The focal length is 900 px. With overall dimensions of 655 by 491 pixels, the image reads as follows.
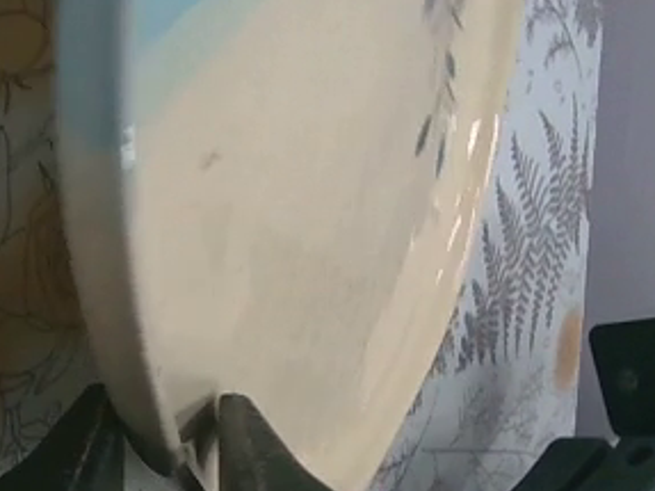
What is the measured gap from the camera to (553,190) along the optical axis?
39.0 cm

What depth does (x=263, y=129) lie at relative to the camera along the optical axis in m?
0.177

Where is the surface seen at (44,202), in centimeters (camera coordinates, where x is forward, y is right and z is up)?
(14.5, -4.7, 0.7)

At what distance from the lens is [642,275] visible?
0.485 meters

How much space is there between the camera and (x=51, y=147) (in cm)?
14.6

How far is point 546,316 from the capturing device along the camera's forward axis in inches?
15.83

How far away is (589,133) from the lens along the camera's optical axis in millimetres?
428

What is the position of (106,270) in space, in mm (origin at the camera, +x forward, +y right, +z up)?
(115, -29, -3)

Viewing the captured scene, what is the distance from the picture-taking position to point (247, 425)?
0.402 feet

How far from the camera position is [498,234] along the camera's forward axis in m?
0.338

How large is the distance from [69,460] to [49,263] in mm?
53

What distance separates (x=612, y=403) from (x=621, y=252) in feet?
0.607

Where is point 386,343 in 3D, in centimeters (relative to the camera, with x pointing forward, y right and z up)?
(25.9, 1.6, -2.8)

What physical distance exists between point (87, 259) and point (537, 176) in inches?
11.02

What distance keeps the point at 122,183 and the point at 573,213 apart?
338 mm

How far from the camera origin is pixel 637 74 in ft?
1.517

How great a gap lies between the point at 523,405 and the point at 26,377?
0.283 meters
